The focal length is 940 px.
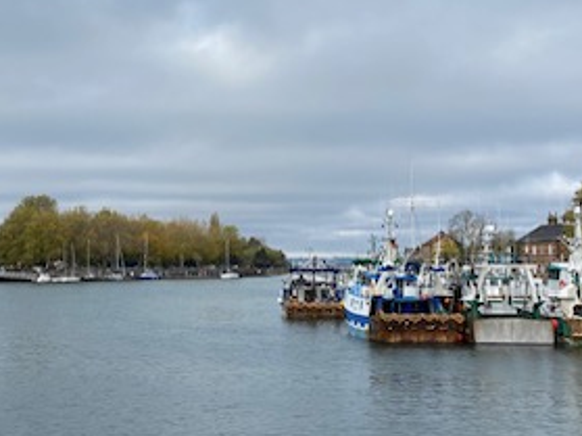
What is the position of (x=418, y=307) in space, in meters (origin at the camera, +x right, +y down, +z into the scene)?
(9.50, 6.76, 71.76)

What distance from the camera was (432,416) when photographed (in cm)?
3615

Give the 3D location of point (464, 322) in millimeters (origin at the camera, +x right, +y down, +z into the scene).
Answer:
(12237, 7425, 67998)

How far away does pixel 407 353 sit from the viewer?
2423 inches

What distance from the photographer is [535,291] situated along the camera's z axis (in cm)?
7741

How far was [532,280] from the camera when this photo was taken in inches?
3079

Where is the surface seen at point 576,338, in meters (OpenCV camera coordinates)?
(20.05, 8.53, 67.88)

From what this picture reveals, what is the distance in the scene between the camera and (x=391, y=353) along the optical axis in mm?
61342

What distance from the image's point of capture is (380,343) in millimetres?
67696

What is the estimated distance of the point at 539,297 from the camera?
77.1m

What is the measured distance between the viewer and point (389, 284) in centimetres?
7911

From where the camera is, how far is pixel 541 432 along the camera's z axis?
32410 millimetres

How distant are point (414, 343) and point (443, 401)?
27.5 m
